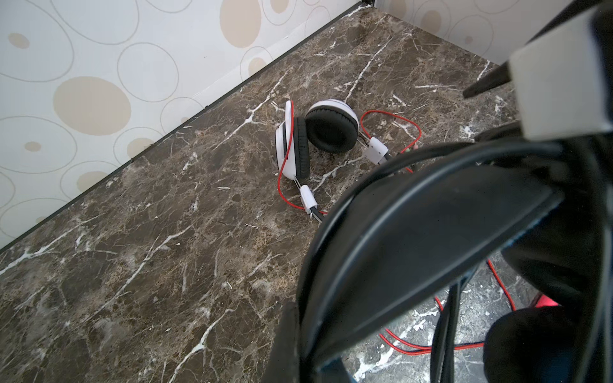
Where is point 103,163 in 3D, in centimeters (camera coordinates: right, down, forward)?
(-42.4, -5.6, 45.3)

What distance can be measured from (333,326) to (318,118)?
12.64 inches

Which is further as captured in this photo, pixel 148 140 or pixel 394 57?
pixel 394 57

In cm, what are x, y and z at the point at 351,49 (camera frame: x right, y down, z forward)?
(12.3, -33.9, 54.9)

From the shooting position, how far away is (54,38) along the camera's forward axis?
31.3cm

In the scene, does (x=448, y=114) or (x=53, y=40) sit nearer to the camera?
(x=53, y=40)

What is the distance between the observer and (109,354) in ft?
1.03

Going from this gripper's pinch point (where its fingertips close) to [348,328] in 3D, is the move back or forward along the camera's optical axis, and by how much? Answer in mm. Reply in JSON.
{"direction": "back", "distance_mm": 32}

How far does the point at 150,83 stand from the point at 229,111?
153mm

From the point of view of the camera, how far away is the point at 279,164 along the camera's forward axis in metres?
0.35

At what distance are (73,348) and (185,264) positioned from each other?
0.18m

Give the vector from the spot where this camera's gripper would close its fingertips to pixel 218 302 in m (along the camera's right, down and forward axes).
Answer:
(-0.131, 0.109, 0.237)

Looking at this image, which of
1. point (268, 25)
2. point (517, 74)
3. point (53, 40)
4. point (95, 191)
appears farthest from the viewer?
point (268, 25)

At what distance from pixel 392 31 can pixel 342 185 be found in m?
0.45

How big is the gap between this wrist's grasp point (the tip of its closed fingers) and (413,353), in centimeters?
28.7

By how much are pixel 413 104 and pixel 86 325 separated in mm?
694

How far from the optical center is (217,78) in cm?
51.7

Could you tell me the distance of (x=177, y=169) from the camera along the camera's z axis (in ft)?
1.44

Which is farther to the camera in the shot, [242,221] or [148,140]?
[148,140]

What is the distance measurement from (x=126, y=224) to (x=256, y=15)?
49.6 centimetres

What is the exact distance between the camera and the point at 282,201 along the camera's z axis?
39.2 cm

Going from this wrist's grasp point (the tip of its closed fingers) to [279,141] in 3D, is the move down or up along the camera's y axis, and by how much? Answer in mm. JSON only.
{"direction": "up", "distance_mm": 124}

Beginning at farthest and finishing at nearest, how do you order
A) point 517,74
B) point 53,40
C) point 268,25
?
1. point 268,25
2. point 53,40
3. point 517,74

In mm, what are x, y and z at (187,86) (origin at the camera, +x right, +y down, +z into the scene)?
(-260, -220, 481)

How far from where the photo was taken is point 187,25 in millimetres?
414

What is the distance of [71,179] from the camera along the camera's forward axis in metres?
0.43

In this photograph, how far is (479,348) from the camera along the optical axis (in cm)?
28.4
